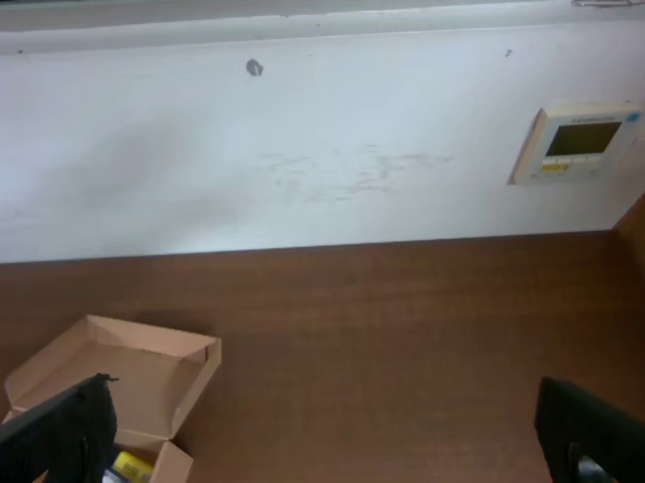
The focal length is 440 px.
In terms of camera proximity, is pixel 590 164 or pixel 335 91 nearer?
pixel 335 91

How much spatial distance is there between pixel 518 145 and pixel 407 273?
252 millimetres

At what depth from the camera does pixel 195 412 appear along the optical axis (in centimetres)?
58.2

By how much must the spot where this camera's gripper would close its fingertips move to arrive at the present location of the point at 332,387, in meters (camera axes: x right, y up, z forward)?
(0.013, -0.165, 0.502)

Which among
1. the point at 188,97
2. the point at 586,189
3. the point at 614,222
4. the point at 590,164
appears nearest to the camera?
the point at 188,97

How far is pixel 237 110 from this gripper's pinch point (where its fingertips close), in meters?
0.468

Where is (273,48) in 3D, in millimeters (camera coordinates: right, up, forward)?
(-51, 200, 451)

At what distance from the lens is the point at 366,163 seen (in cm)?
59.0

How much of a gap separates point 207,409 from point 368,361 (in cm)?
22.9

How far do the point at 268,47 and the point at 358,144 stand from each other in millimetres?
170

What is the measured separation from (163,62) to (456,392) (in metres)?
0.541

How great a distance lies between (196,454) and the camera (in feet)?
1.808

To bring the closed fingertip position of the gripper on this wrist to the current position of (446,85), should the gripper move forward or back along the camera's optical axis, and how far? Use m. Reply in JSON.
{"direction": "forward", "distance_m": 0.401}

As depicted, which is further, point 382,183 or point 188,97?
point 382,183

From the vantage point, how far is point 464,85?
49.7 centimetres

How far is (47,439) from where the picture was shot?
0.073 m

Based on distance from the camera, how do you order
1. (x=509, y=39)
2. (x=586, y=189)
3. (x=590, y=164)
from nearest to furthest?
(x=509, y=39)
(x=590, y=164)
(x=586, y=189)

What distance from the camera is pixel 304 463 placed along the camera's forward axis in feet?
1.773

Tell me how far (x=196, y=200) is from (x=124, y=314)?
214 mm

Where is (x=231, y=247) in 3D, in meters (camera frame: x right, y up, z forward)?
(-0.151, -0.010, 0.734)

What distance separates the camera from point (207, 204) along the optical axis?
64.5 centimetres

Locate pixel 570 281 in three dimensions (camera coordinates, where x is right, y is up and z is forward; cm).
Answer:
(39.6, -6.3, 68.6)

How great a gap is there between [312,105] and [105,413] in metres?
0.464

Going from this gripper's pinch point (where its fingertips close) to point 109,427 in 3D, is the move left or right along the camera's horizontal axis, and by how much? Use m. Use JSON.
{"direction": "left", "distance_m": 0.047}

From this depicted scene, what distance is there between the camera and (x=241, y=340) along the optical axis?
64.2 cm

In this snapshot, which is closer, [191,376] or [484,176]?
[191,376]

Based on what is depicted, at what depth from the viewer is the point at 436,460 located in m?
0.537
